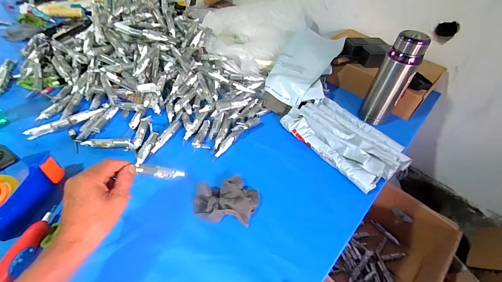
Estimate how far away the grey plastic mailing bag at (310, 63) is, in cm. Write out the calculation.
Endpoints: (316, 33), (288, 105)
True span: about 23.7 cm
Span in the image = sqrt((316 - 288)^2 + (105 - 33)^2) = 77 px
Focal length: about 250 px
Distance = focal length * true span / span in the image = 250 * 23.7 / 77 = 76.9 cm
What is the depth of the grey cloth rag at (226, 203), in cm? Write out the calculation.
Endpoints: (193, 199), (260, 199)
True span: about 12.8 cm
Span in the image = 260 - 193 = 67 px
Distance = focal length * true span / span in the image = 250 * 12.8 / 67 = 47.8 cm
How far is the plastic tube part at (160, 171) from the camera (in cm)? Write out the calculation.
Endpoints: (136, 168), (184, 176)
True span: about 9.2 cm
Span in the image = sqrt((184 - 136)^2 + (176 - 168)^2) = 49 px
Distance = focal length * true span / span in the image = 250 * 9.2 / 49 = 46.9 cm
